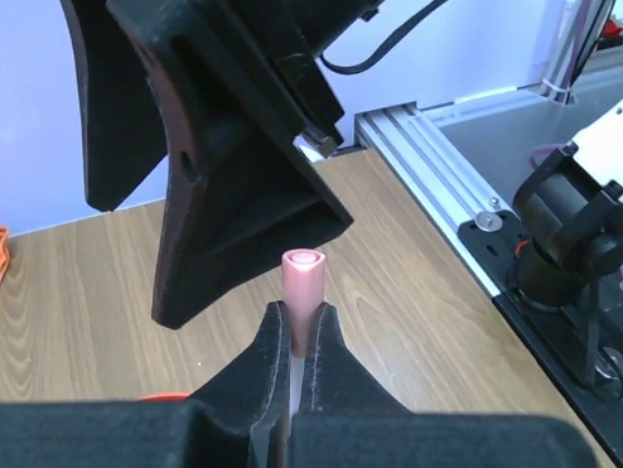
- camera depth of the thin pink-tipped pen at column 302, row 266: 133mm.
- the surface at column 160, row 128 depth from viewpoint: 219mm.
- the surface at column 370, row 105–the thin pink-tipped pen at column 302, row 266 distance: 554mm.
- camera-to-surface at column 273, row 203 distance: 164mm.
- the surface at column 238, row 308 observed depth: 454mm.
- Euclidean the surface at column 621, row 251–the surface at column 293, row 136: 323mm.
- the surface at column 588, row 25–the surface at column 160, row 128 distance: 621mm.
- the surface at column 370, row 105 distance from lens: 651mm.
